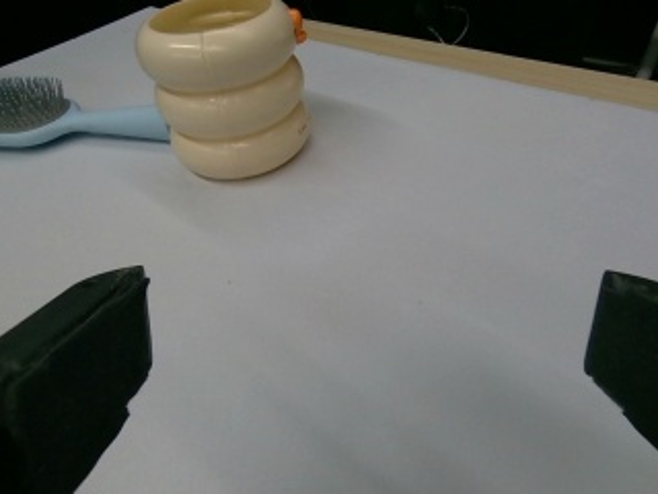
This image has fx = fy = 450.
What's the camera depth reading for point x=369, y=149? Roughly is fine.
33 cm.

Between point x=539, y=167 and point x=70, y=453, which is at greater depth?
Point x=539, y=167.

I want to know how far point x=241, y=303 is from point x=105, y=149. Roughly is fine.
22 cm.

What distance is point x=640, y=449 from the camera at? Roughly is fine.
17 cm.

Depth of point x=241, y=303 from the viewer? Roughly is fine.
24 cm.

